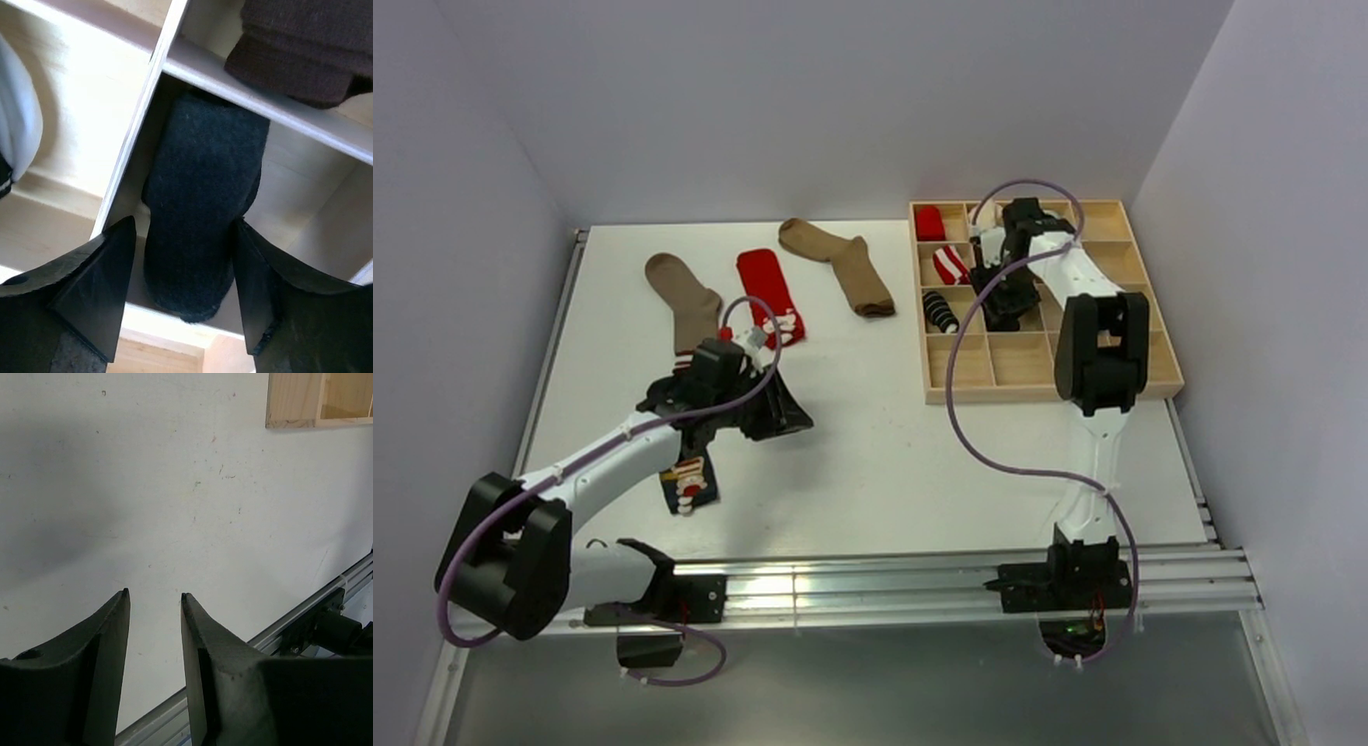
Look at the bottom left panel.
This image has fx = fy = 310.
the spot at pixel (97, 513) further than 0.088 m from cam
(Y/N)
Y.
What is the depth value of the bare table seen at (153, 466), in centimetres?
Looks like 22.1 cm.
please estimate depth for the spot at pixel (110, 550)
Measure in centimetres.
Roughly 21.6 cm from the viewpoint.
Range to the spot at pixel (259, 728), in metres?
0.040 m, roughly.
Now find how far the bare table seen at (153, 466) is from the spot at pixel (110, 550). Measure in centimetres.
It's about 6.8 cm.
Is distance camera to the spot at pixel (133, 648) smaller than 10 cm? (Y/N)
N.
